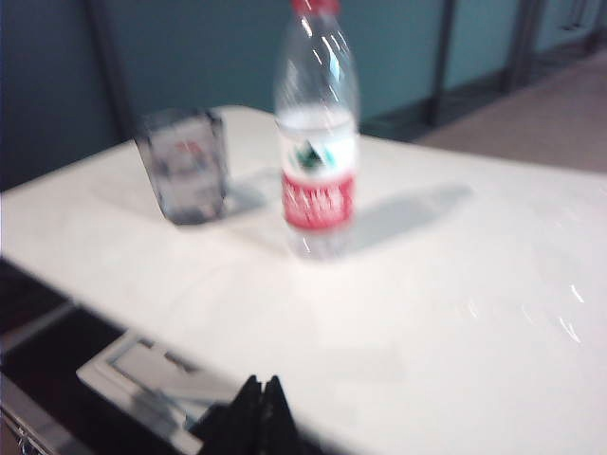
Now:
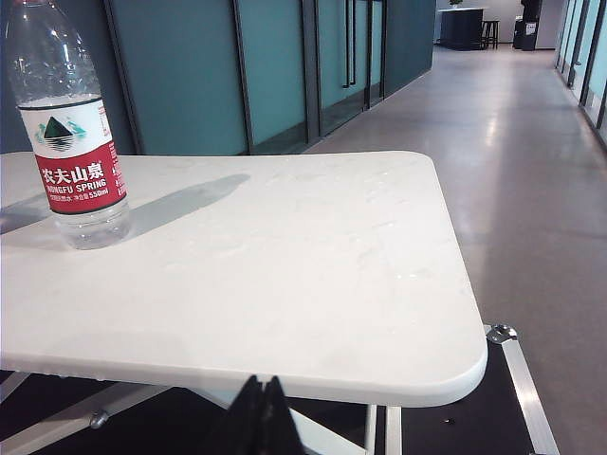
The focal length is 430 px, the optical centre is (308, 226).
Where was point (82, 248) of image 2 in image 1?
[302, 258]
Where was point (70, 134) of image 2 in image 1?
[319, 157]
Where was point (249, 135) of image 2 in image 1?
[439, 78]
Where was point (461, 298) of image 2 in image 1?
out of view
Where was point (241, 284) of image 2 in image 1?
[472, 369]
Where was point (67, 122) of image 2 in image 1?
[320, 147]
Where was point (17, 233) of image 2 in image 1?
[244, 220]
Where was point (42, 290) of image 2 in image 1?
[269, 307]
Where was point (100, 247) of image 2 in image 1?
[319, 262]
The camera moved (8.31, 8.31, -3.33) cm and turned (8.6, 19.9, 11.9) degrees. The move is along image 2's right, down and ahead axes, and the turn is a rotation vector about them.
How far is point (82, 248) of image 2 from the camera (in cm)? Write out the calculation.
Match in image 1: (302, 258)
Lens distortion: small
With the camera's turn undone = (302, 258) rotated by (-8.6, -19.9, -11.9) degrees = (159, 346)
Parallax in y = 346 - 248 = 98 px
Pixels from centre = 346 - 226 = 120 px
Depth = (focal length × move down - pixels from centre × move ahead) / parallax = (430 × 8.31 - 120 × (-3.33)) / 98 = (3573.3 - (-399.6)) / 98 = 3972.9 / 98 = 40.5 cm
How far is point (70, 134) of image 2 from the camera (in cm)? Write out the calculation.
Match in image 1: (319, 157)
Lens distortion: small
With the camera's turn undone = (319, 157) rotated by (-8.6, -19.9, -11.9) degrees = (158, 236)
Parallax in y = 236 - 134 = 102 px
Pixels from centre = 236 - 226 = 10 px
Depth = (focal length × move down - pixels from centre × move ahead) / parallax = (430 × 8.31 - 10 × (-3.33)) / 102 = (3573.3 - (-33.3)) / 102 = 3606.6 / 102 = 35.4 cm
